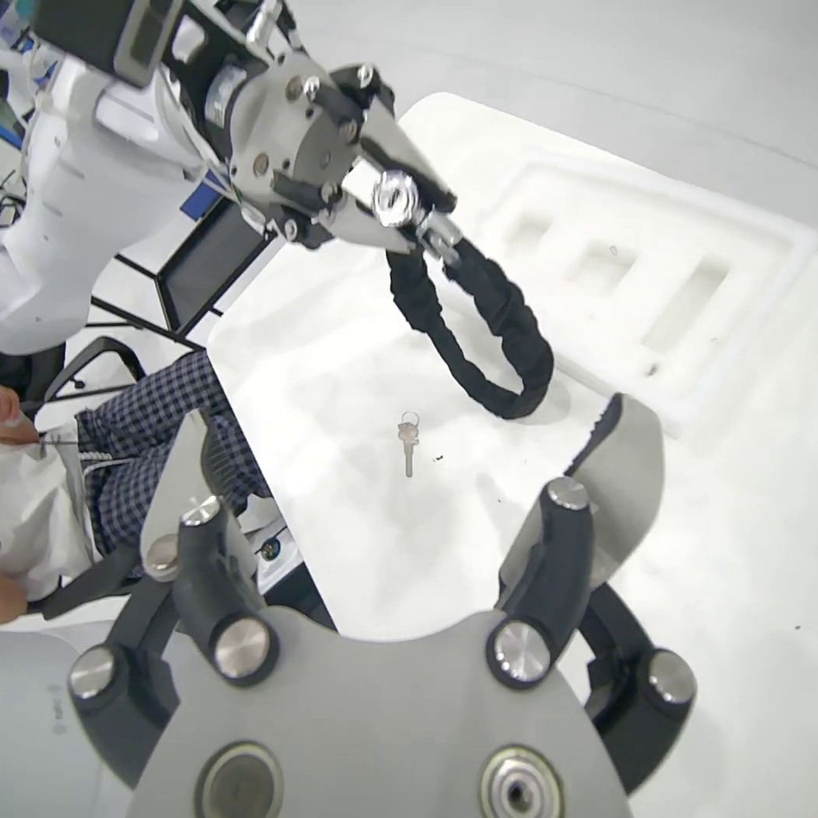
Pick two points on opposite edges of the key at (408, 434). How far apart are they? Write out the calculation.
Real span ≈ 7.7 cm
Opposite edges: (408, 411), (408, 477)
Apparent span = 477 - 411 = 66 px
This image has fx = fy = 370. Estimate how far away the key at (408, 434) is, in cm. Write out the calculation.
Distance = focal length × real span / apparent span = 370 × 7.7 / 66 = 43.2 cm
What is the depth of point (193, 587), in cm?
6.8
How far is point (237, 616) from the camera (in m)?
0.062
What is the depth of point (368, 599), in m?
0.396
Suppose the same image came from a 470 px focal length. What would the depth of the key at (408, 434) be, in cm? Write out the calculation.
Distance = focal length × real span / apparent span = 470 × 7.7 / 66 = 54.8 cm
